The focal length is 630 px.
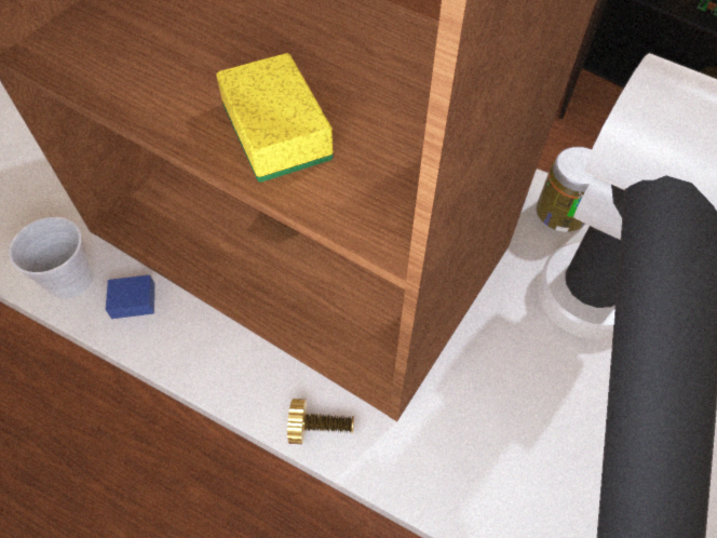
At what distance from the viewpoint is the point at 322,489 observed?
1.401m

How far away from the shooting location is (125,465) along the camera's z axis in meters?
1.429

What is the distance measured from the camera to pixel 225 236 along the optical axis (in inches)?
32.77

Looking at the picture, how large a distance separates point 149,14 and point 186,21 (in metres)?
0.041

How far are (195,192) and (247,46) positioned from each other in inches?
11.94

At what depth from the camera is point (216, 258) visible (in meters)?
0.812

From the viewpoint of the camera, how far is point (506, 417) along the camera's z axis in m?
0.709

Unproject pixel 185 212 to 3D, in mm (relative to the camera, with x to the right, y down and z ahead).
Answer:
(-236, -77, 854)

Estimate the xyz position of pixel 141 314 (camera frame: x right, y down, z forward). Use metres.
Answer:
(-0.269, 0.057, 0.778)

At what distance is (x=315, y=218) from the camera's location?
501 mm

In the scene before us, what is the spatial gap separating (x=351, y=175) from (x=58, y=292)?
0.451 metres

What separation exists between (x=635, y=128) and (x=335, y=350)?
421 mm

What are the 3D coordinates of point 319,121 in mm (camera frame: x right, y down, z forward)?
(-32, -119, 509)

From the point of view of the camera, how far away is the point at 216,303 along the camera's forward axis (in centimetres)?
77.6

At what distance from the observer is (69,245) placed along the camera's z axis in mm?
798

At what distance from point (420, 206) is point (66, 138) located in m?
0.517

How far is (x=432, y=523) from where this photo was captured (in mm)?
647
